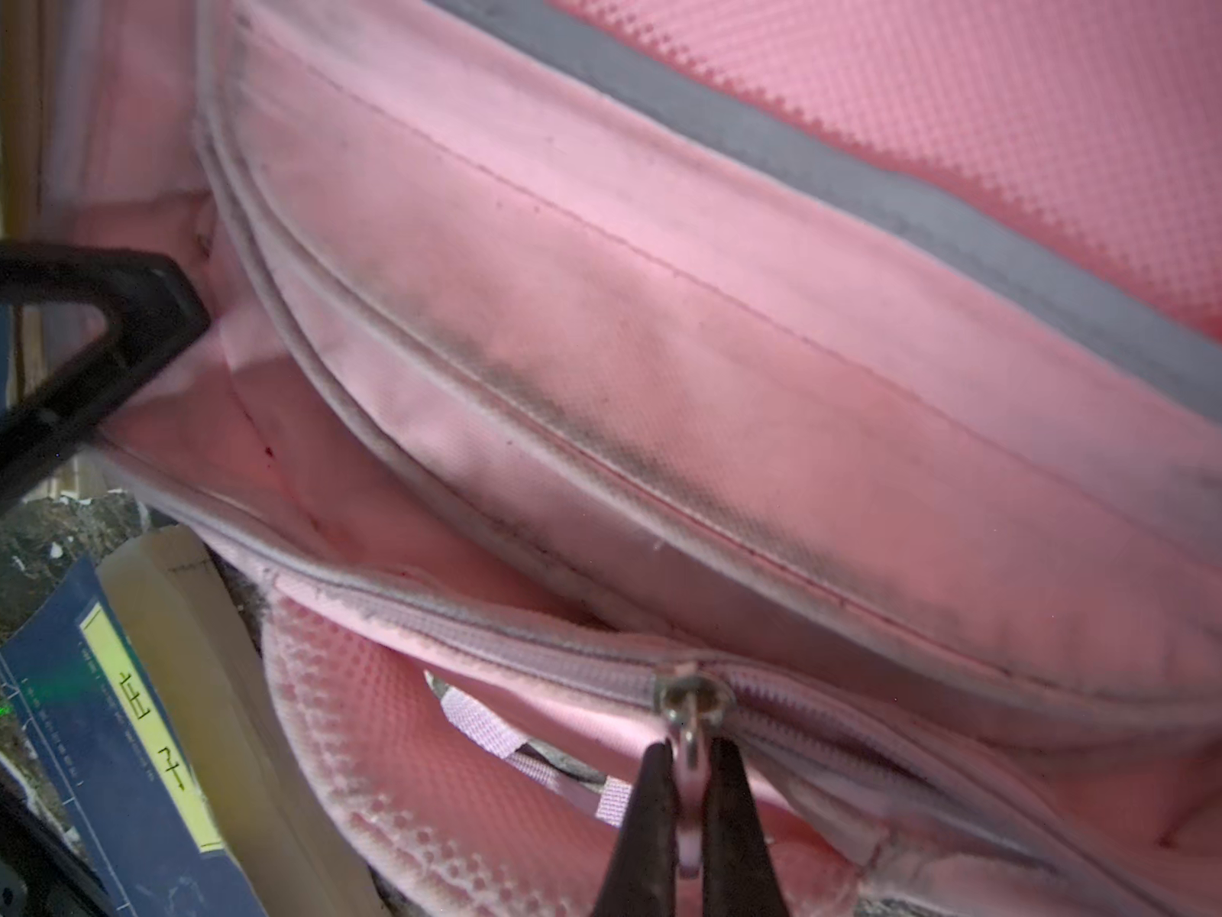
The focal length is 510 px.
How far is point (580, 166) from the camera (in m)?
0.075
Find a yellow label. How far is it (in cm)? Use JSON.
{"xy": [101, 638], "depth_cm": 18.5}
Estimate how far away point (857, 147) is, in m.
0.065
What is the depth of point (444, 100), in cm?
7.9
